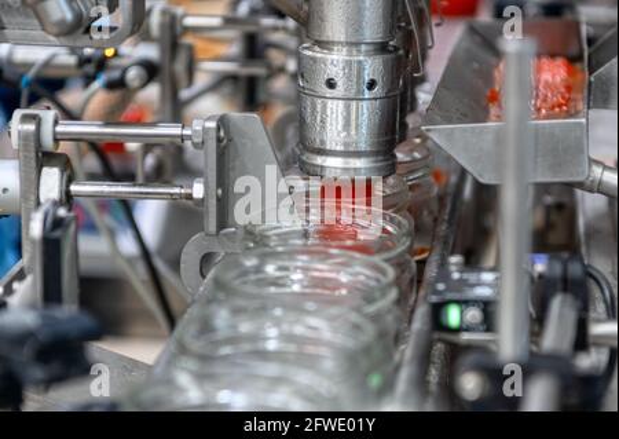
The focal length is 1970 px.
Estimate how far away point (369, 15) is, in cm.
94.7
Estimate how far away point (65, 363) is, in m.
0.790
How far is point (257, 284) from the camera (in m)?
0.871
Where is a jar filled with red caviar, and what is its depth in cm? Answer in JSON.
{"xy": [344, 237], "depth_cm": 93.6}
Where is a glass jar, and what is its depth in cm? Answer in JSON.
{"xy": [290, 347], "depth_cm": 80.7}
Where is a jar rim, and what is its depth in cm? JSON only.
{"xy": [306, 260], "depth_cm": 88.6}
